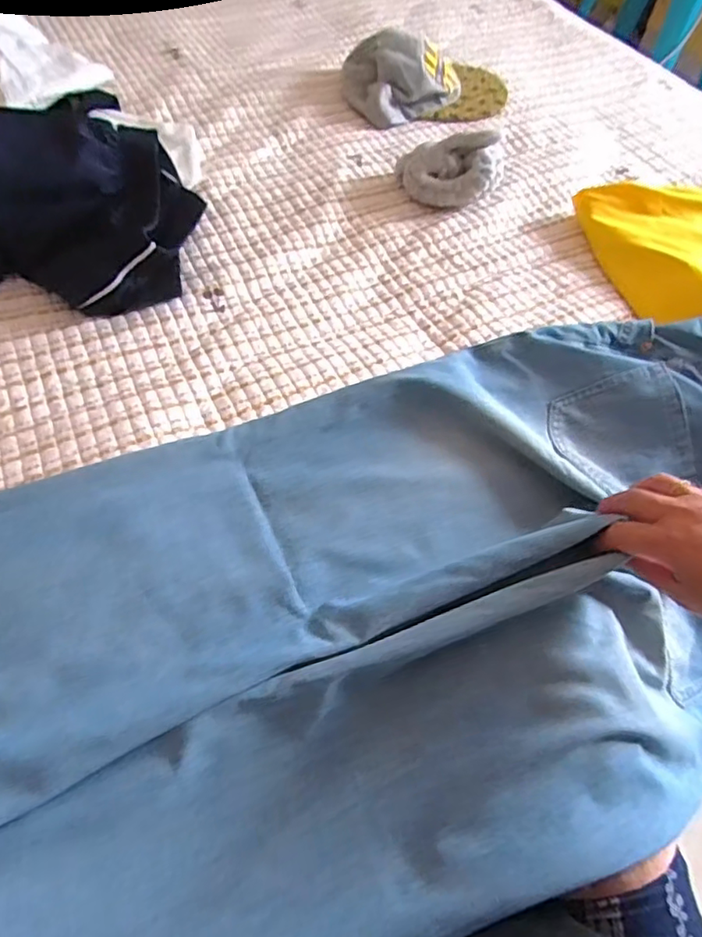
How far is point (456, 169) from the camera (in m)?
0.667
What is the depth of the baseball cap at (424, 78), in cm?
85.2
